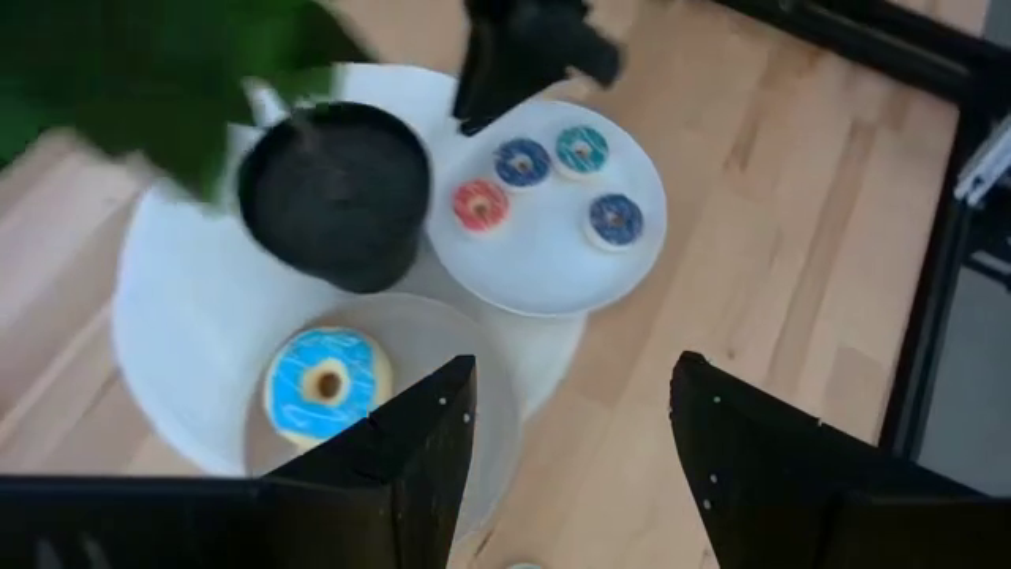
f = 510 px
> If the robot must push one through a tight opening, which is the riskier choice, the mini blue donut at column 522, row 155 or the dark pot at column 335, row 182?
The dark pot.
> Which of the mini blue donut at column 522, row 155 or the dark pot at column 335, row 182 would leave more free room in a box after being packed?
The mini blue donut.
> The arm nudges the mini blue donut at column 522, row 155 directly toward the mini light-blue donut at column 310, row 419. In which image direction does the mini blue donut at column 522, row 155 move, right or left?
Left.
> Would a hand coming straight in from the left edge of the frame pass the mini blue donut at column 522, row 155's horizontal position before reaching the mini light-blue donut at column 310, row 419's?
No.
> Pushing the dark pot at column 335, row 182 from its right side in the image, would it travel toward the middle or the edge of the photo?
The edge.
